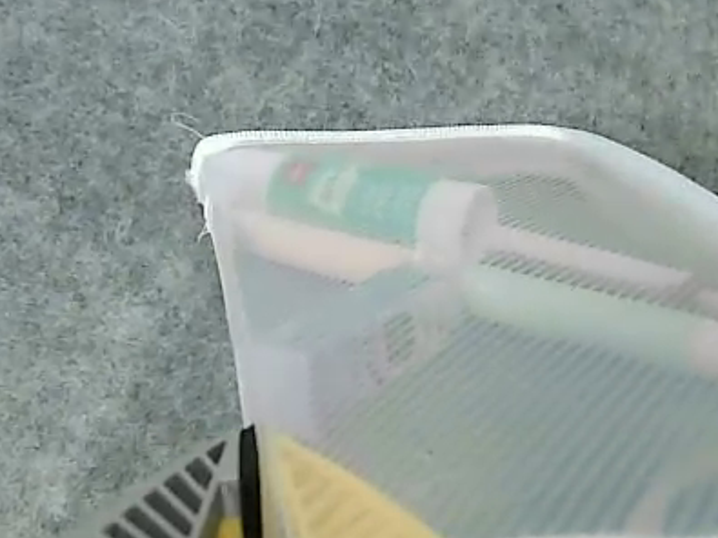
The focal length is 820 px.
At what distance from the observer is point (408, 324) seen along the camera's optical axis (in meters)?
0.201

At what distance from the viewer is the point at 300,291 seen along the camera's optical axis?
0.663 feet

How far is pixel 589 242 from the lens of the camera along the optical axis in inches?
8.29

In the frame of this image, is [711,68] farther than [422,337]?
Yes

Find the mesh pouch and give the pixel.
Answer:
(553,426)

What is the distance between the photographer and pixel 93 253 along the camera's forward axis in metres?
0.247

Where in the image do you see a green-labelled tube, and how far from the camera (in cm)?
(353, 193), 20.6 cm

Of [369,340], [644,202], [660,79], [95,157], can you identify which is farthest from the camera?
[660,79]

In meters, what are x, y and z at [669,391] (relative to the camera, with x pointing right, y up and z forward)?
(0.072, -0.029, 0.196)

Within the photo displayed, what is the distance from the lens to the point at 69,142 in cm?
24.5

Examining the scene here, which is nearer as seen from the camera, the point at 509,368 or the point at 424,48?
the point at 509,368

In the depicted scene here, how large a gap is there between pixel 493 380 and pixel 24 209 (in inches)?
5.76

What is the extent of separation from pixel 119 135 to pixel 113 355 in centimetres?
6.7

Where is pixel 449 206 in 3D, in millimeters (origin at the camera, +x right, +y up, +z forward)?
(22, 15, 204)

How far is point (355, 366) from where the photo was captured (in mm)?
197

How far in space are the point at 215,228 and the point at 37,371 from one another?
70mm

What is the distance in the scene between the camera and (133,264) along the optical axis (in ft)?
0.818

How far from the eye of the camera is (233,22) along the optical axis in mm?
251

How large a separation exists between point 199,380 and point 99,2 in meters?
0.116

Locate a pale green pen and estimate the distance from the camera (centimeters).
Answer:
(608,322), 20.4 centimeters
